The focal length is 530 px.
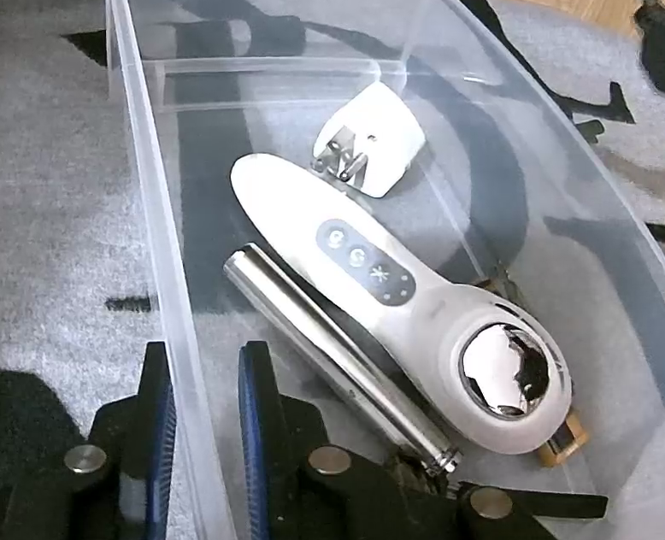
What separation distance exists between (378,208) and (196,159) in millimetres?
82

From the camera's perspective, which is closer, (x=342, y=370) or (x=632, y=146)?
(x=342, y=370)

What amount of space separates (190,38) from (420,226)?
134 mm

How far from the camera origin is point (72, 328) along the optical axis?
16.0 centimetres

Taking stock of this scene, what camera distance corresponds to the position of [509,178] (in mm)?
212

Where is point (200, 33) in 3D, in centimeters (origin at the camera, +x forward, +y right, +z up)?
(21.3, -5.6, 10.6)

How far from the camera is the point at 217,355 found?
17.0 cm

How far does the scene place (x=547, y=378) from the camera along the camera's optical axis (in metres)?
0.152

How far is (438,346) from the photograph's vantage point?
0.158 metres

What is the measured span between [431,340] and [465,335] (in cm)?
1.1

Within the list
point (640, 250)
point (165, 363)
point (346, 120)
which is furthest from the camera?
point (346, 120)

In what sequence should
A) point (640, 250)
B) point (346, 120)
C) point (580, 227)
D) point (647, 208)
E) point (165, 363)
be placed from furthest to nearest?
1. point (647, 208)
2. point (346, 120)
3. point (580, 227)
4. point (640, 250)
5. point (165, 363)

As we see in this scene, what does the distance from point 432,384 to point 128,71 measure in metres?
0.127

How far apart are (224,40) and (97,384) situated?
162mm

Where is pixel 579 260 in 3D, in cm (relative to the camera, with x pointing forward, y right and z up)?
(18.6, 9.5, 0.2)

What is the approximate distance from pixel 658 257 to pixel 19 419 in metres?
0.212

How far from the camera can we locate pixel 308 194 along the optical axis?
0.192m

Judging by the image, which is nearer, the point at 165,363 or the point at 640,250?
the point at 165,363

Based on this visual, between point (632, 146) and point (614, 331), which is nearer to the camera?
point (614, 331)

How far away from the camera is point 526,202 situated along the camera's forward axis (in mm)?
206

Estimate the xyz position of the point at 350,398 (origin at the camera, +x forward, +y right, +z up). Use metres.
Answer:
(0.166, 0.007, -0.041)

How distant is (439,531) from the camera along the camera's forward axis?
2.87 inches

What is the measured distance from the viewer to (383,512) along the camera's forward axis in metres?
0.070
